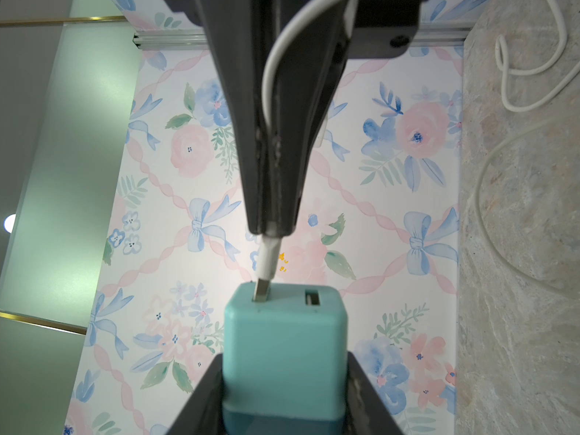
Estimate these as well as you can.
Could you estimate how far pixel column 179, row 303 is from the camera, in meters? 0.645
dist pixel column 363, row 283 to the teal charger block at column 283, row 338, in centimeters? 56.6
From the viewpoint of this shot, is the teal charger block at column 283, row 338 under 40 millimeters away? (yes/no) no
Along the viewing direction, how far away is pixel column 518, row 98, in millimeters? 424
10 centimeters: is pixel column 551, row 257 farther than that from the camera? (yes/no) yes
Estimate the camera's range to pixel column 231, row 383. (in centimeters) 8.0
